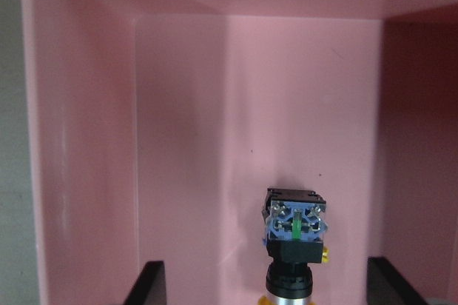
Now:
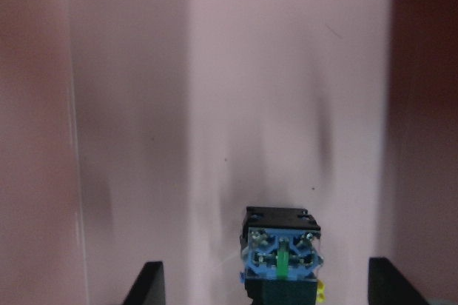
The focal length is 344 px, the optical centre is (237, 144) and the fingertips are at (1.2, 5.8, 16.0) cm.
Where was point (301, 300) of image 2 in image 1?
[310, 258]
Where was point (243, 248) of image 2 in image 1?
[266, 217]
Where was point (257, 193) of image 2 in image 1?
[276, 178]
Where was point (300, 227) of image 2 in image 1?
[311, 201]
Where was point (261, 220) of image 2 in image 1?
[280, 196]
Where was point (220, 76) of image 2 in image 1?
[250, 87]
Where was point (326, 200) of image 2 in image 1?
[330, 184]
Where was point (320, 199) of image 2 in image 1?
[325, 183]
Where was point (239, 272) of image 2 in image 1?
[261, 238]
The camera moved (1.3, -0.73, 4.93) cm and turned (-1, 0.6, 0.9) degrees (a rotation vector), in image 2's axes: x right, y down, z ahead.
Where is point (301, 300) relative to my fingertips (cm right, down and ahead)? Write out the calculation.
In image 1: (310, 258)
Lens distortion: small
Corrected for the turn = (310, 258) rotated by (1, -0.6, -0.9) degrees = (308, 250)
Shift in y = 250 - 300 = -50 px
Pixels from centre = 250 - 144 = 106 px
Depth = (focal length * move down - pixels from centre * move ahead) / shift = (344 * (-0.73) - 106 * 4.93) / (-50) = (-251.12 - 522.58) / (-50) = -773.7 / (-50) = 15.5 cm
Right of the camera = (x - centre x) * depth / focal length = (301 - 237) * 15.5 / 344 = 2.9 cm
Down from the camera = (y - centre y) * depth / focal length = (300 - 144) * 15.5 / 344 = 7.0 cm
From the fingertips = (right, down, depth) - fingertips = (2.9, 7.0, 15.5) - (1.2, 5.8, 16.0) = (1.7, 1.2, -0.5) cm
Would closing now pinch that exact spot? maybe
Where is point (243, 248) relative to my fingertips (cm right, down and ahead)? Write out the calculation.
In image 1: (266, 217)
Lens distortion: small
Corrected for the turn = (266, 217) rotated by (1, -0.6, -0.9) degrees = (263, 210)
Shift in y = 210 - 248 = -38 px
Pixels from centre = 210 - 144 = 66 px
Depth = (focal length * move down - pixels from centre * move ahead) / shift = (344 * (-0.73) - 66 * 4.93) / (-38) = (-251.12 - 325.38) / (-38) = -576.5 / (-38) = 15.2 cm
Right of the camera = (x - centre x) * depth / focal length = (243 - 237) * 15.2 / 344 = 0.3 cm
Down from the camera = (y - centre y) * depth / focal length = (248 - 144) * 15.2 / 344 = 4.6 cm
From the fingertips = (right, down, depth) - fingertips = (0.3, 4.6, 15.2) - (1.2, 5.8, 16.0) = (-0.9, -1.2, -0.8) cm
Would closing now pinch that exact spot? maybe
